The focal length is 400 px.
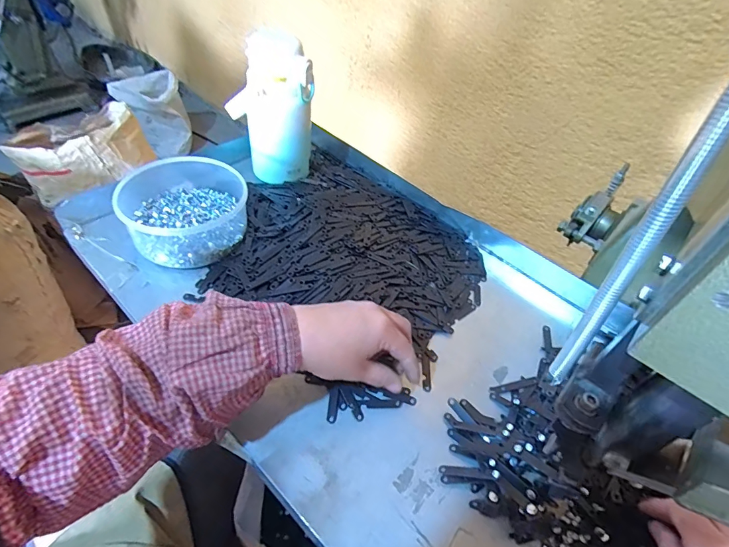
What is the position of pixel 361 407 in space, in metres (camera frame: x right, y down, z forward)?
(-0.002, 0.131, 0.391)

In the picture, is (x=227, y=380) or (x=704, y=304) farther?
(x=227, y=380)

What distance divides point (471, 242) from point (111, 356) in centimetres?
45.3

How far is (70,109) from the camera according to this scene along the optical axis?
7.492 ft

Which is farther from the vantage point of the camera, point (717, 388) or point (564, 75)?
point (564, 75)

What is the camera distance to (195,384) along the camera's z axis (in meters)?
0.274

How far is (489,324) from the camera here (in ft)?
1.578

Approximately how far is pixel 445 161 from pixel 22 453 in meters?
1.398

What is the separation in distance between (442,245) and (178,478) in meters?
0.443

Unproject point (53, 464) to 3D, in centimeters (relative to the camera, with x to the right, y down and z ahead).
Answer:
(-19.7, 12.1, 25.4)

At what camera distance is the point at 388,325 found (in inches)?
13.59

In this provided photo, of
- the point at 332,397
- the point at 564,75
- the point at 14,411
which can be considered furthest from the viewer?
the point at 564,75

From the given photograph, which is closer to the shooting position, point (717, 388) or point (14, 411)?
point (717, 388)

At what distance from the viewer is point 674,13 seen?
2.792ft

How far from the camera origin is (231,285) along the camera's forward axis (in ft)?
1.562

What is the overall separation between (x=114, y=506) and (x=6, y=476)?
259 millimetres

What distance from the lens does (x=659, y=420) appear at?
8.66 inches

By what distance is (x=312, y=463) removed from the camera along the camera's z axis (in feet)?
1.158

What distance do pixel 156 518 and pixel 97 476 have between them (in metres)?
0.232

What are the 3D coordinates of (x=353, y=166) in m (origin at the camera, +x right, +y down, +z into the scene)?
(-0.018, -0.176, 0.659)

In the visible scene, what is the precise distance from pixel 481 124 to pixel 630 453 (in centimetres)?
120.6

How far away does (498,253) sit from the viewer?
1.847ft

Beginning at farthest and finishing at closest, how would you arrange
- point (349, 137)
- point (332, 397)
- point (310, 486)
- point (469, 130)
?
point (349, 137) → point (469, 130) → point (332, 397) → point (310, 486)
